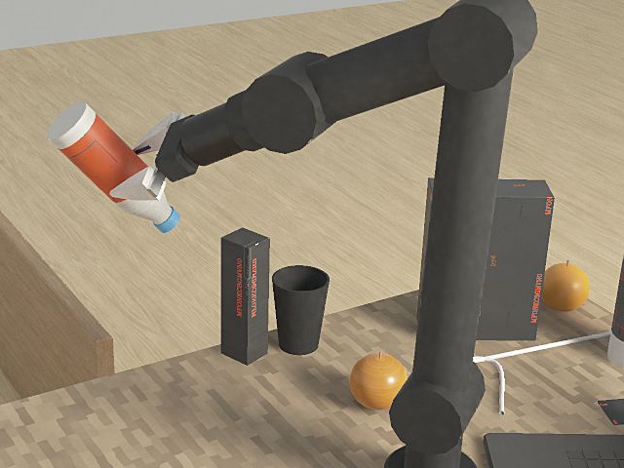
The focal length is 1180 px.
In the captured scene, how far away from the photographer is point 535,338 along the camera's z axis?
5.384 feet

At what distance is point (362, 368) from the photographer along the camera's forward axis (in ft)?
4.769

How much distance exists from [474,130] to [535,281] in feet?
1.787

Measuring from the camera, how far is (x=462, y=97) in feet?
3.594

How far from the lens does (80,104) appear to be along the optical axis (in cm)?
129.1

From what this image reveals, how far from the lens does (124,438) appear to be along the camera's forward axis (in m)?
1.407

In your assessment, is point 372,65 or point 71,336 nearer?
point 372,65

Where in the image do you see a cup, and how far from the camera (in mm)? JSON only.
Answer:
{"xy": [299, 307], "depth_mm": 1548}

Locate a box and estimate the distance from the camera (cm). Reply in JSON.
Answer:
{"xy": [244, 295], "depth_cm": 152.0}

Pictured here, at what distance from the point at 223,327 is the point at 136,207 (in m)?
0.295

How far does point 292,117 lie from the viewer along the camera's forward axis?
1.148 meters

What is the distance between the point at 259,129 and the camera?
1168mm

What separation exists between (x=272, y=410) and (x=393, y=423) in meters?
0.252

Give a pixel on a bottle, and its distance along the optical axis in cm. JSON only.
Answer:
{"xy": [106, 161], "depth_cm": 129.0}

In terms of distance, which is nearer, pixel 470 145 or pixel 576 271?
pixel 470 145

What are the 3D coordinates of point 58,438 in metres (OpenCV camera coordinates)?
(-0.300, 0.243, 1.403)

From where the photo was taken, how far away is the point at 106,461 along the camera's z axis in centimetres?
136.4

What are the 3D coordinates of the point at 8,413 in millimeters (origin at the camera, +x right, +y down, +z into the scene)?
(-371, 220, 1445)

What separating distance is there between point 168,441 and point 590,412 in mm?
531
